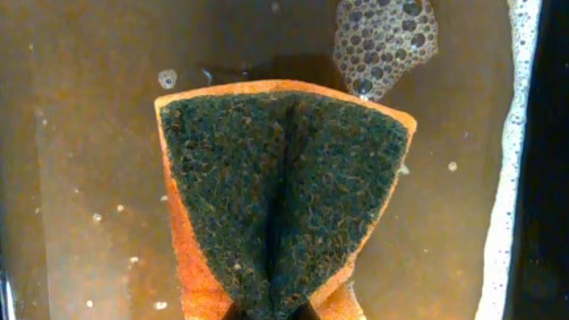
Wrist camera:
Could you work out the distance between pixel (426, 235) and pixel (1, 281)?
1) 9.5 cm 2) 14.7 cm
2) 14.7 cm

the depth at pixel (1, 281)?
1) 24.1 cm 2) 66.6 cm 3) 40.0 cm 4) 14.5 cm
4) 14.5 cm

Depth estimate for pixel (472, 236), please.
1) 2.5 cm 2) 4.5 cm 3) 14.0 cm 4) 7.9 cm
3) 14.0 cm

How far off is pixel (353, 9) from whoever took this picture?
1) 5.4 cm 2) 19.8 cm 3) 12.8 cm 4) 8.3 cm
3) 12.8 cm

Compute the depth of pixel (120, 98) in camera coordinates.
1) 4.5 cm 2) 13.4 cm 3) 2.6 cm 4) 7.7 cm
2) 13.4 cm

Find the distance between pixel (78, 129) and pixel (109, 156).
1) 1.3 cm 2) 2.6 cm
1) 1.3 cm

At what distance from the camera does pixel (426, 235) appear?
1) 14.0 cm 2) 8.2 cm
1) 14.0 cm

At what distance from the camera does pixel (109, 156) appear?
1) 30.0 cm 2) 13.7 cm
2) 13.7 cm

